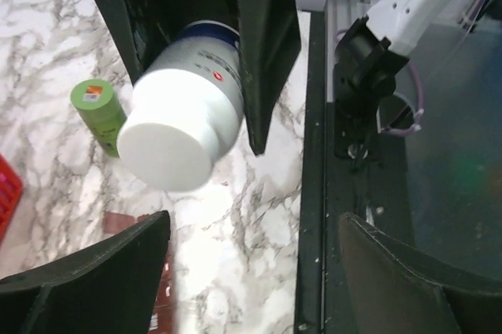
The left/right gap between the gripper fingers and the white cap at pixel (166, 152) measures 3.3 cm left.
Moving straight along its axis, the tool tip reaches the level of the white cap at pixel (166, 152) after 0.9 cm.
